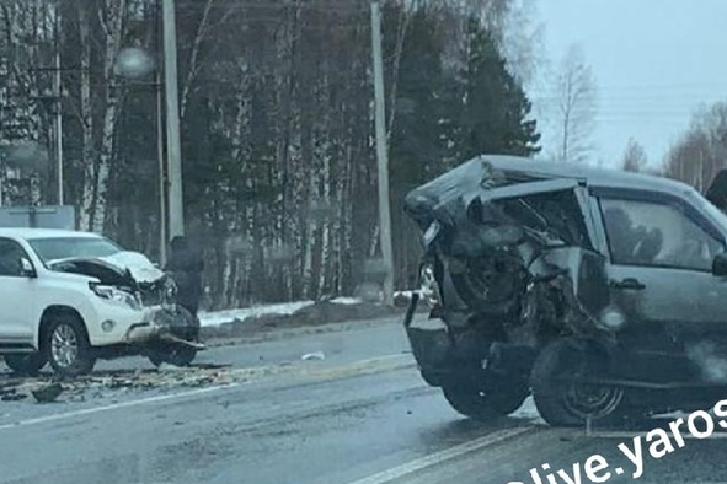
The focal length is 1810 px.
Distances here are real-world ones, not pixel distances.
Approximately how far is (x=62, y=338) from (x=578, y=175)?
897 cm

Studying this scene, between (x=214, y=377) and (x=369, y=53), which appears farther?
(x=369, y=53)

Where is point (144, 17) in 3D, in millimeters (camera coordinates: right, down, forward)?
(-5771, -5920, 47670)

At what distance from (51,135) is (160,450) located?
34231 mm

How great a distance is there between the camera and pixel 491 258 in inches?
562

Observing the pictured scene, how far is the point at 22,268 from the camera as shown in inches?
850

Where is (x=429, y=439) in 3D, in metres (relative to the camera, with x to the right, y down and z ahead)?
(0.51, 1.51, 13.84)

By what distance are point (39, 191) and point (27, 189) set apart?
54cm

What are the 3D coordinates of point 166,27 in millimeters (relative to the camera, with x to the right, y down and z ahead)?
(-3718, -4055, 34179)

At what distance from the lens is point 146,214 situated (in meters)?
53.5

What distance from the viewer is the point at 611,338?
45.6 ft

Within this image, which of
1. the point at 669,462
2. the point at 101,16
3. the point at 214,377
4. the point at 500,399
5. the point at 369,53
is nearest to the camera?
the point at 669,462

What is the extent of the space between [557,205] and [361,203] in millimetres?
48731

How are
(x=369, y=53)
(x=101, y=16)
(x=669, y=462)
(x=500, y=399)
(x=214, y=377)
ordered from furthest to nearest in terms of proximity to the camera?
1. (x=369, y=53)
2. (x=101, y=16)
3. (x=214, y=377)
4. (x=500, y=399)
5. (x=669, y=462)

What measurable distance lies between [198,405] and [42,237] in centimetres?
568

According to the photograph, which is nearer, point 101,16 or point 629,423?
point 629,423

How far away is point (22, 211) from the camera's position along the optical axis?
34461 millimetres

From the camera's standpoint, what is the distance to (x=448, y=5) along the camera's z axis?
6453 centimetres

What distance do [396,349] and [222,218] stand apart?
96.3 feet

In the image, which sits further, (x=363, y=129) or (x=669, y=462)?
(x=363, y=129)

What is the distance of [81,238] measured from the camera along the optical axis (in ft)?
74.1

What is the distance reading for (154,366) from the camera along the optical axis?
22.9 metres

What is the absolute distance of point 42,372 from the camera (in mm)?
22646
